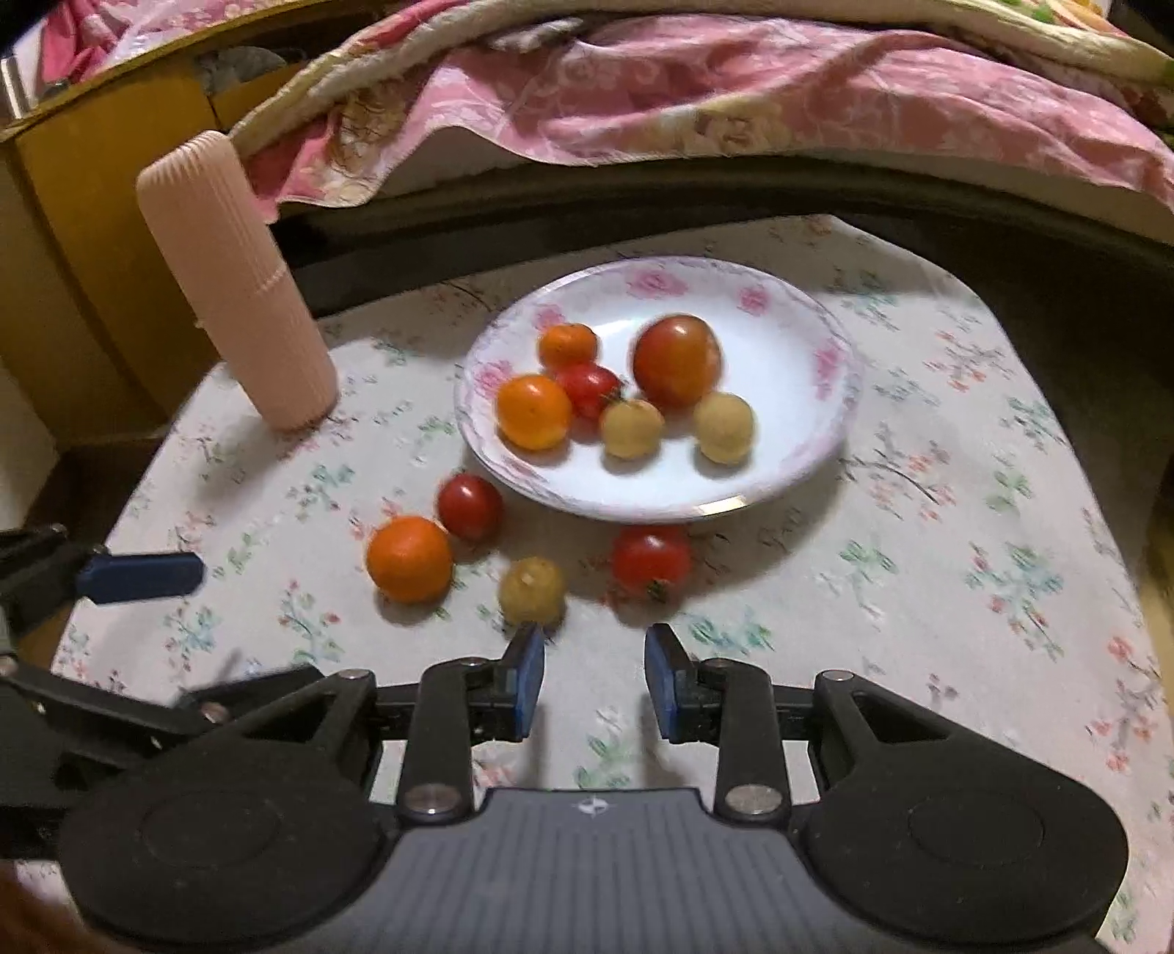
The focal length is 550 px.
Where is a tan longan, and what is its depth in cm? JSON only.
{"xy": [532, 590], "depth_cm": 19.3}
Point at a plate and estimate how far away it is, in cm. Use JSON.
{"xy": [792, 470], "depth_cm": 19.3}
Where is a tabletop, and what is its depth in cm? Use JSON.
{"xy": [917, 587], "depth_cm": 18.5}
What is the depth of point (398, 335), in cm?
35.2
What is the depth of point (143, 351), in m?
0.54
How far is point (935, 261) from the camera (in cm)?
28.6
